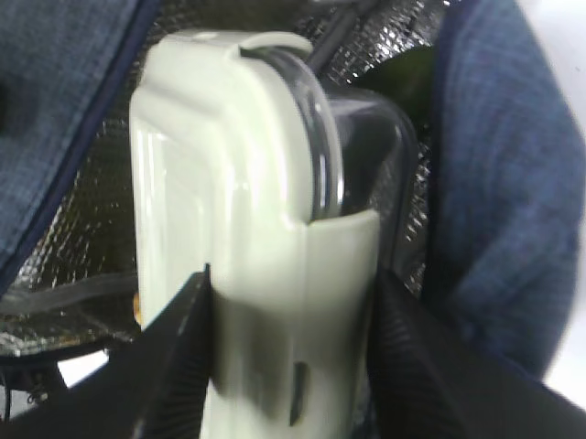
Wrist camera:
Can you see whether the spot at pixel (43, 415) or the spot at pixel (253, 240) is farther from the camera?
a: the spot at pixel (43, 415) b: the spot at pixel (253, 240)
b: the spot at pixel (253, 240)
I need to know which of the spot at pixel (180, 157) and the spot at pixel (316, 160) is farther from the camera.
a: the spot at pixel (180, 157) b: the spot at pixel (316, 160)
a: the spot at pixel (180, 157)
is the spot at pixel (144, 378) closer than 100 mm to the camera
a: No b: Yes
b: Yes
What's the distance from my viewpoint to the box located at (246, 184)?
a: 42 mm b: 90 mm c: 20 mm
b: 90 mm
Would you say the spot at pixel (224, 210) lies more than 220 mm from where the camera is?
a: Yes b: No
b: No
